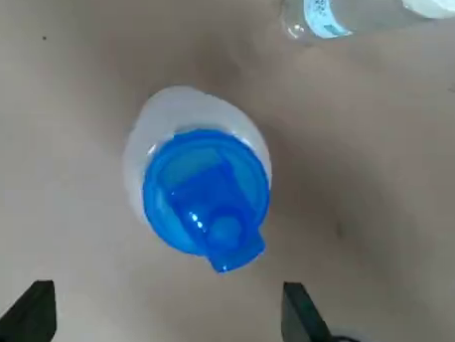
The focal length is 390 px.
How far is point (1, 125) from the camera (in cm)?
40.3
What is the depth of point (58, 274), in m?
0.45
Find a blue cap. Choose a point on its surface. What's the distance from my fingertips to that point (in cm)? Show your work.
Where the fingertips would meet: at (171, 288), depth ≈ 15.6 cm
Blue cap: at (206, 183), depth ≈ 17.6 cm
Ahead = object depth - fingertip depth = 17.6 - 15.6 = 2.0 cm
Right of the fingertips ≈ 1.5 cm
Down from the fingertips ≈ -4.2 cm
Straight-line distance = √(ahead² + right² + down²) = √(2.0² + 1.5² + (-4.2)²) = 4.9 cm
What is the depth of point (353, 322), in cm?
49.9
